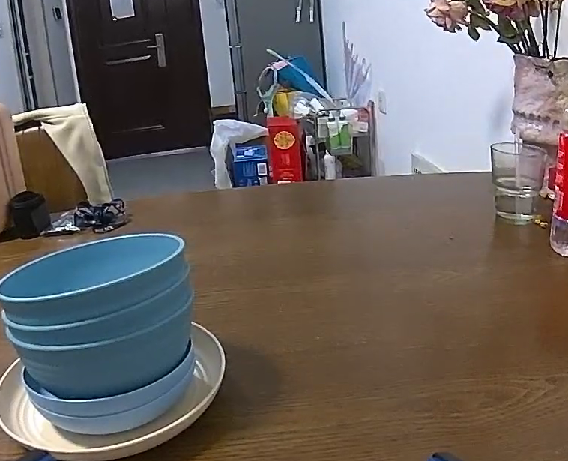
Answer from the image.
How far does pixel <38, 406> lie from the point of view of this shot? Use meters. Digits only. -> 0.383
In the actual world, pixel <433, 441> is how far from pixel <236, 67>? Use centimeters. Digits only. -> 332.9
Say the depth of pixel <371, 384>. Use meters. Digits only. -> 0.451
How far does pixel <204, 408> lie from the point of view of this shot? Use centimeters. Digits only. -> 39.8
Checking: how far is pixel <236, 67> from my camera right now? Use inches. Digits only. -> 136.2
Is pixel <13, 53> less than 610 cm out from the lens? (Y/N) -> Y
